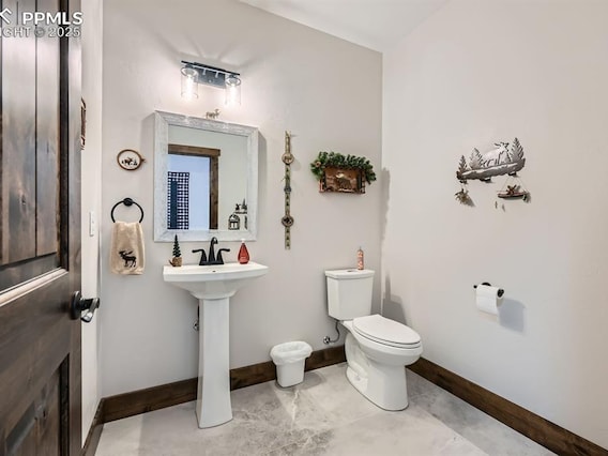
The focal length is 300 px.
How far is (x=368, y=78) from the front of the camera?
2.73m

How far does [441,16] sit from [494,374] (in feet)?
8.24

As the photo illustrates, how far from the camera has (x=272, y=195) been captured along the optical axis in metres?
2.28

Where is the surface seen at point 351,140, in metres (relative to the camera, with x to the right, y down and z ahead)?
(0.41, -0.77, 2.64)

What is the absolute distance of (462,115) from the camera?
213 centimetres

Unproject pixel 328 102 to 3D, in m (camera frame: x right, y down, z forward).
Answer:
(0.20, -1.06, 2.52)

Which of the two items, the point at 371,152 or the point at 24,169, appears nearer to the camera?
the point at 24,169

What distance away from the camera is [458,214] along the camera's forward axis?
2.16 metres

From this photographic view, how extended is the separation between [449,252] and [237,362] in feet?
5.69

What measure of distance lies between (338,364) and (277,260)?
41.6 inches

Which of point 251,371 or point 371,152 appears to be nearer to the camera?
point 251,371

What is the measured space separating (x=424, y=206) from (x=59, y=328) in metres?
2.35

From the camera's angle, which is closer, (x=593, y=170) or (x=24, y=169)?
(x=24, y=169)

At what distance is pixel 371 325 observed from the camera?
6.90 feet

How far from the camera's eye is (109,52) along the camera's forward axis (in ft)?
5.70

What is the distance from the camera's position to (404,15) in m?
2.33

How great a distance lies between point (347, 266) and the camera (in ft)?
8.61

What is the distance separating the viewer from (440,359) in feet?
7.45

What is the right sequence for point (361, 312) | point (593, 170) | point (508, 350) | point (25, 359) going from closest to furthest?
point (25, 359), point (593, 170), point (508, 350), point (361, 312)

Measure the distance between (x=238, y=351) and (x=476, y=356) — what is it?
1624mm

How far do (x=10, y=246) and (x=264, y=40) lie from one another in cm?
229

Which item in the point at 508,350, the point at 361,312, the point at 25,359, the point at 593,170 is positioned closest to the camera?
the point at 25,359

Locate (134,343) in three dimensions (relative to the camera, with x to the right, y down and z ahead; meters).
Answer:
(-1.06, 0.72, 1.82)
